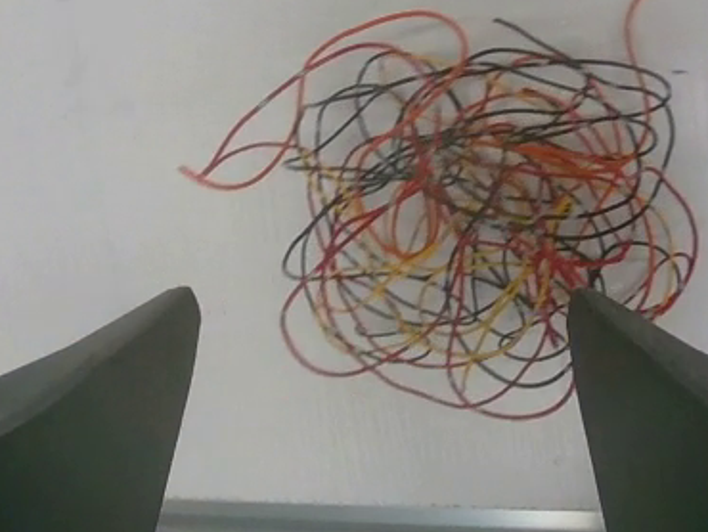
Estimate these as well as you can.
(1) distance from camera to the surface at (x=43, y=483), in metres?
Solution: Somewhere near 0.087 metres.
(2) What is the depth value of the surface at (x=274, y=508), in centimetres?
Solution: Estimated at 39.5 centimetres.
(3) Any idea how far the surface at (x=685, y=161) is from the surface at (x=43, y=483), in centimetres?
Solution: I get 26.8 centimetres.
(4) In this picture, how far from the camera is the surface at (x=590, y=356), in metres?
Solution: That's 0.134 metres.
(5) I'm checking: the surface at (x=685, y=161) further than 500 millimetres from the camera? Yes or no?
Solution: no
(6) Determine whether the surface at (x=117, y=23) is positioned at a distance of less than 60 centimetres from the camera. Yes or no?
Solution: yes
